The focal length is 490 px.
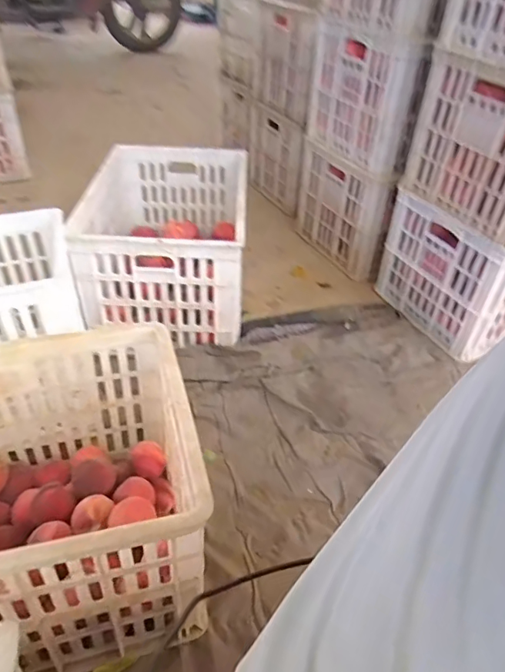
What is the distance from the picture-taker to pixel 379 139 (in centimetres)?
116.7

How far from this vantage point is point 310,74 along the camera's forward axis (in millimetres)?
1368

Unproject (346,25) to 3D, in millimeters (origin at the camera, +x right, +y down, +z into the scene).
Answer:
(211, -699, 1110)

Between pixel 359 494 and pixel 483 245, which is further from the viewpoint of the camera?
pixel 483 245

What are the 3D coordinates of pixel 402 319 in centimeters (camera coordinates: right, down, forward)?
(38.1, -4.2, 125.4)

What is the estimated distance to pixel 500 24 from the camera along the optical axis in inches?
33.00

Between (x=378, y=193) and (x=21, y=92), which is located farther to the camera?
(x=21, y=92)

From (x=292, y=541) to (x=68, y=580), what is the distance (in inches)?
15.24

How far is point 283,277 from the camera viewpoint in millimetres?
1393

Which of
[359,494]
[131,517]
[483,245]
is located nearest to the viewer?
[131,517]

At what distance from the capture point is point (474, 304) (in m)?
1.08

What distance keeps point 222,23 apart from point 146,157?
853mm

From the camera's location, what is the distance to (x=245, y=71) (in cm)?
171.1

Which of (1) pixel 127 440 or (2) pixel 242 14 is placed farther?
(2) pixel 242 14

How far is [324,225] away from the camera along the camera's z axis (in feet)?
4.74

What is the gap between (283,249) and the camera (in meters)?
1.51

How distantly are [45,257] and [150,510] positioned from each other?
23.25 inches

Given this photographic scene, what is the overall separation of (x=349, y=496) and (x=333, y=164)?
870 millimetres

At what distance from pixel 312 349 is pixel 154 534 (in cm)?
69.7

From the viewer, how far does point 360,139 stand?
3.973 ft

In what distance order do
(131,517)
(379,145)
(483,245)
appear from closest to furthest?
(131,517) < (483,245) < (379,145)

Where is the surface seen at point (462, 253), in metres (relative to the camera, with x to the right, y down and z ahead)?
(0.452, -0.178, 1.064)

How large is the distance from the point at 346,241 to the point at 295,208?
0.821ft
